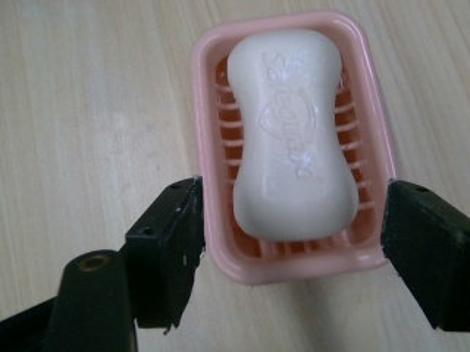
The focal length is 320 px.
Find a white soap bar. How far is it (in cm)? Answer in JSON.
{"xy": [291, 138], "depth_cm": 12.3}
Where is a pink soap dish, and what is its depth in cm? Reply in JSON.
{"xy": [290, 266], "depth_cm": 12.9}
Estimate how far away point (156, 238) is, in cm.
6.7
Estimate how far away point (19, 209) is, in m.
0.173
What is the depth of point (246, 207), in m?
0.125
